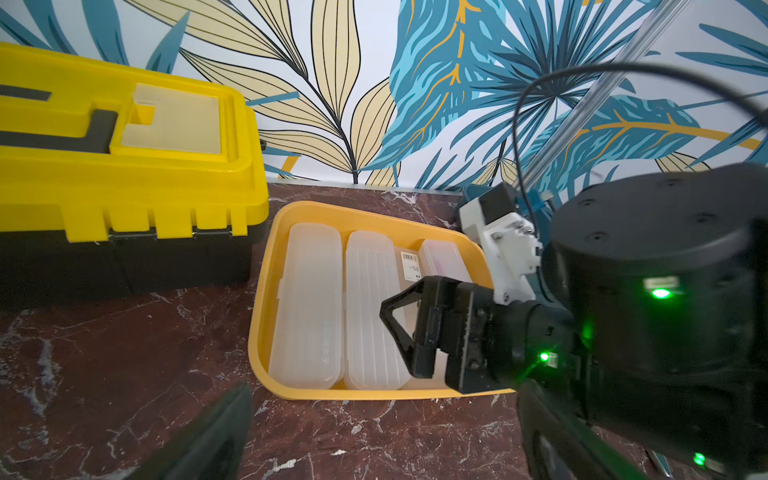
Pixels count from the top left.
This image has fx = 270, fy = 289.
1. What's the approach distance from the fingertips to the barcode sticker at (412, 272) (inches)? Format: JSON
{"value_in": 12.3}
2. Is the barcode sticker at (412, 272) sitting left or right of the fingertips? Format: JSON
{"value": "right"}
3. How much reach is still needed along the approach axis to get level with the yellow tray at (406, 232) (inches)? Format: JSON
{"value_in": 14.0}
4. Should the end effector go left or right so it's aligned with the yellow tray at (406, 232)? Format: JSON
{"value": "right"}
